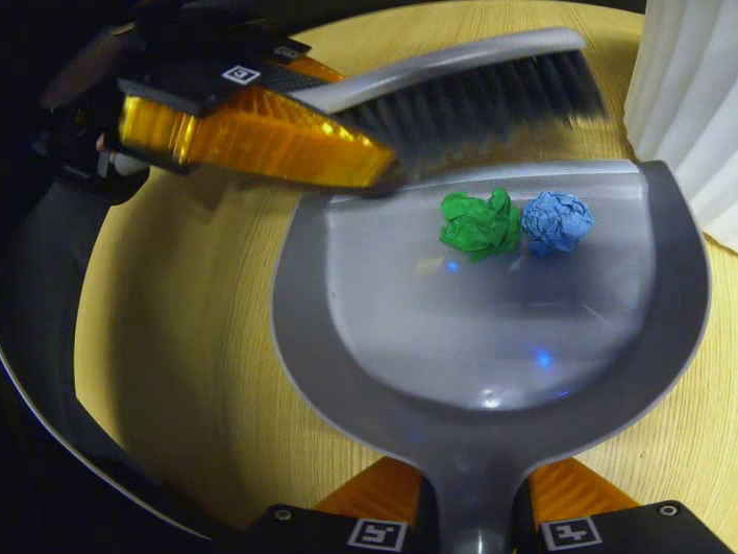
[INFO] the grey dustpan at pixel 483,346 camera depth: 15cm
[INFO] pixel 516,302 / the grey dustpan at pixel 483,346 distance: 3cm
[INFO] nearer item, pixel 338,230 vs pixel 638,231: pixel 638,231
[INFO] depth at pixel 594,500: 6cm
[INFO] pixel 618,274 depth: 13cm
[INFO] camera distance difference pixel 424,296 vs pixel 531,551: 12cm
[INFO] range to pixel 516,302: 15cm
